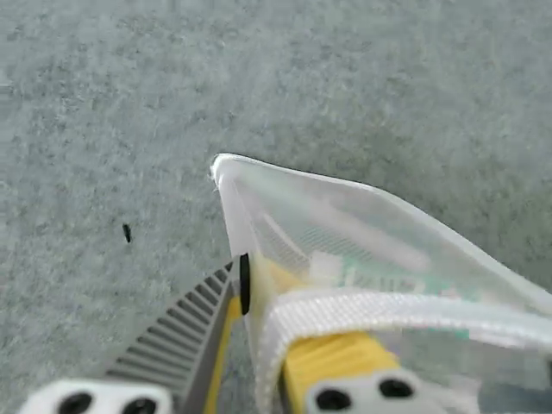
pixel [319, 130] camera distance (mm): 338
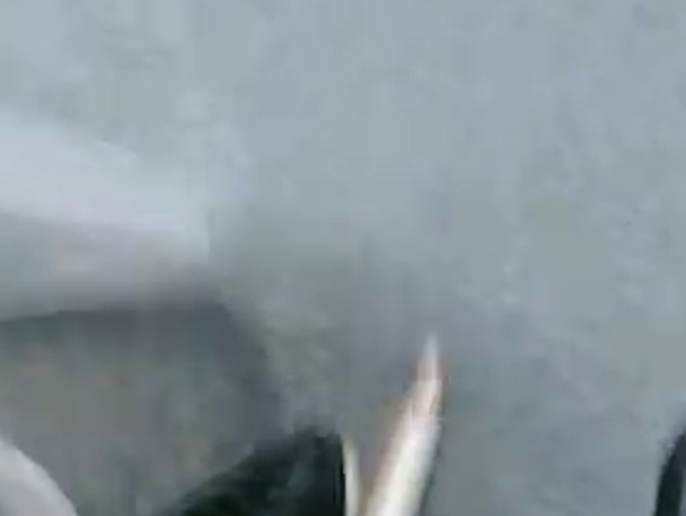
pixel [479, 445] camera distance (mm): 297
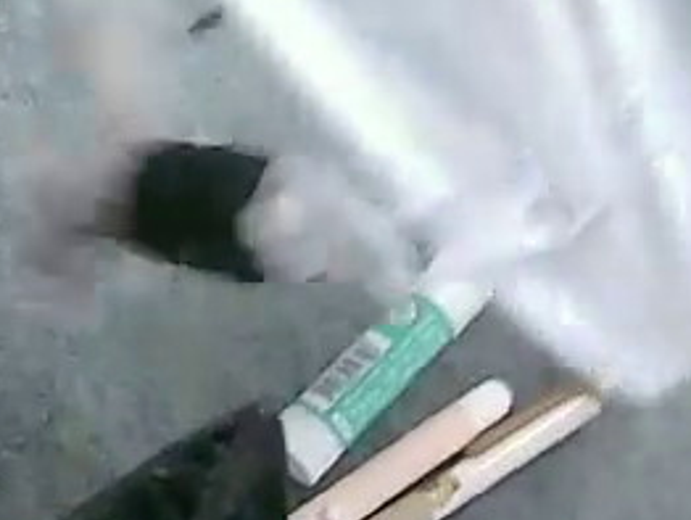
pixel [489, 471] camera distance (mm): 334
